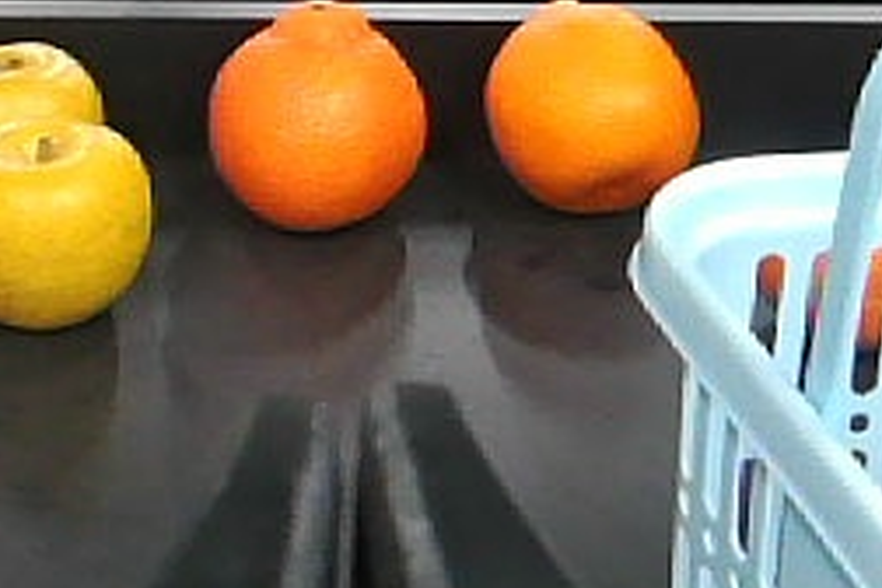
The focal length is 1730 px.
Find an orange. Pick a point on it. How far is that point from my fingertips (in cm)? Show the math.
Where the fingertips would meet: at (355, 515), depth: about 12.0 cm
Orange: at (313, 99), depth: about 70.7 cm
Ahead = object depth - fingertip depth = 70.7 - 12.0 = 58.7 cm
Right of the fingertips: about -1.6 cm
Down from the fingertips: about -2.3 cm
Distance = sqrt(ahead^2 + right^2 + down^2) = sqrt(58.7^2 + (-1.6)^2 + (-2.3)^2) = 58.8 cm
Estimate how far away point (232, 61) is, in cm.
73.5
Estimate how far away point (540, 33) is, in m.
0.750
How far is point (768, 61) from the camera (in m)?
0.825
